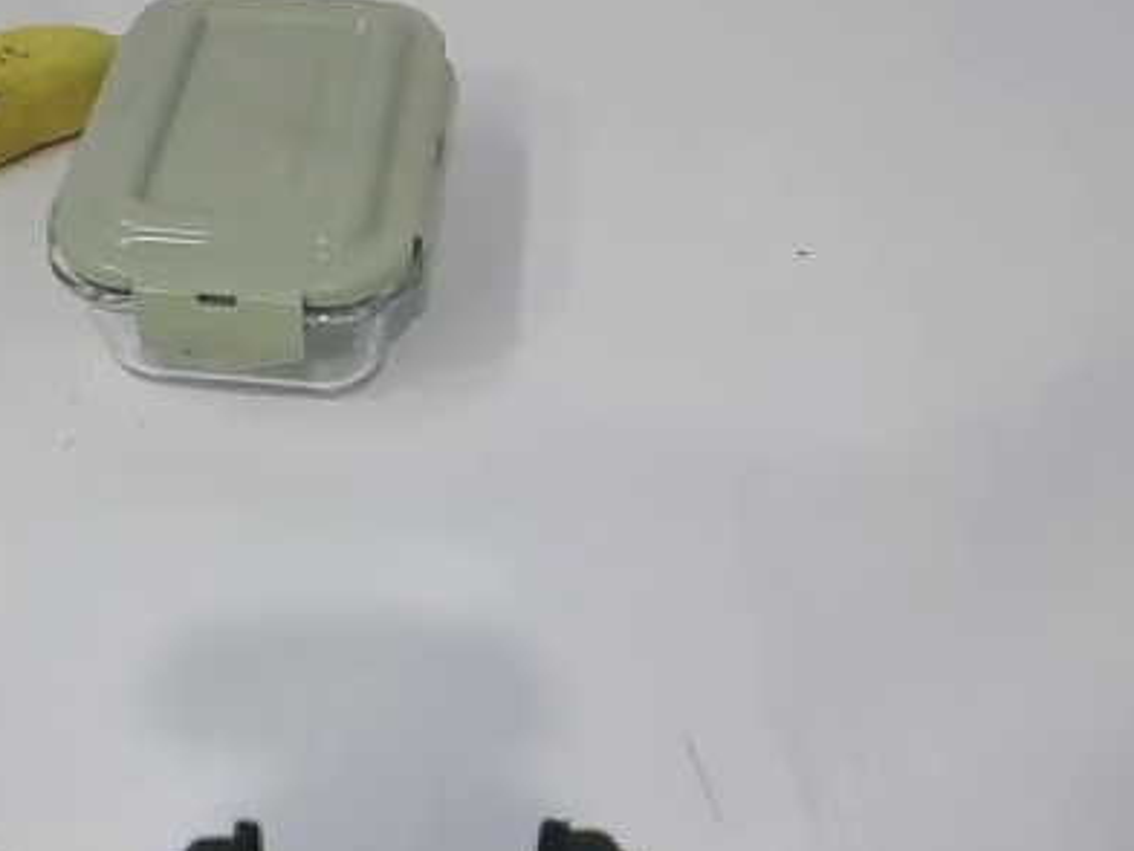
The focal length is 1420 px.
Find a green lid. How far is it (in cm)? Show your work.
Location: (256, 178)
Edges: (78, 153), (434, 201)
Apparent span = sqrt((434 - 78)^2 + (201 - 153)^2) = 359 px
Real span: about 10.2 cm
Distance = focal length * real span / apparent span = 1420 * 10.2 / 359 = 40.3 cm
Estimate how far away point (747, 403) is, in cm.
43.3
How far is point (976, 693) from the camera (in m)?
0.371
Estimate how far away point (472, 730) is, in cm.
36.2
